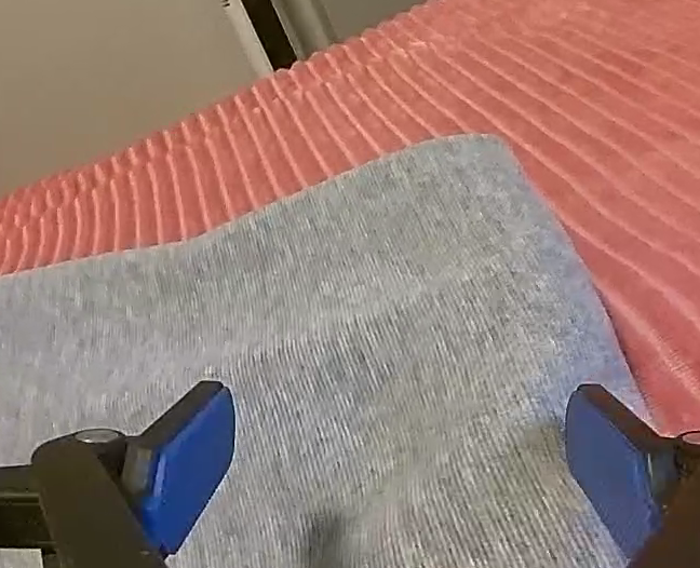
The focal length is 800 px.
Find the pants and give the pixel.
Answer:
[344,321]

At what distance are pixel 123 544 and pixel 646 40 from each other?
1.252ft

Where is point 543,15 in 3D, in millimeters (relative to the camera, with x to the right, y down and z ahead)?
(117, -161, 464)

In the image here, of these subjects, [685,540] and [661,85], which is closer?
[685,540]

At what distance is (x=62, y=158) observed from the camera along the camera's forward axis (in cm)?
198.2

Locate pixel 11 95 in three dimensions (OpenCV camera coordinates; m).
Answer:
(-0.856, -0.458, 1.890)

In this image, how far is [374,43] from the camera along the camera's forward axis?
53.7 cm

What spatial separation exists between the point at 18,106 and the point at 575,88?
1.84 meters

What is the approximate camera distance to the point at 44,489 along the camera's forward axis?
85 millimetres

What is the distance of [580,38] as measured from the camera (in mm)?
417

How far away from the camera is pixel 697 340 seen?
210 millimetres

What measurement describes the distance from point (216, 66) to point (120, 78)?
243mm

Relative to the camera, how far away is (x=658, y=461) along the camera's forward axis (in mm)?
96

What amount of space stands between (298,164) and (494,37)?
0.489 feet

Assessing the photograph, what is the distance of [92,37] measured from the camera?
6.101 ft

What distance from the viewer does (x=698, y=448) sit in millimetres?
94
